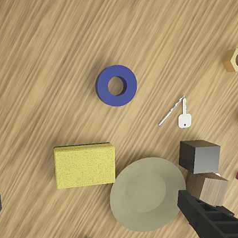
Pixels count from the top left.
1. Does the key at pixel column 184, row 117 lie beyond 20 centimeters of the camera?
Yes
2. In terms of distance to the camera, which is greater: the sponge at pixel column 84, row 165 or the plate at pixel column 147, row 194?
The plate
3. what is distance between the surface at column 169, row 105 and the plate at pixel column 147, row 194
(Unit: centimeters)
17.2 centimeters
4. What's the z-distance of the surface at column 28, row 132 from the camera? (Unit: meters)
0.358 meters
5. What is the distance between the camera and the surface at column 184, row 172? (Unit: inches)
17.9 inches
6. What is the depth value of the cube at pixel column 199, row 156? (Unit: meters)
0.402 meters
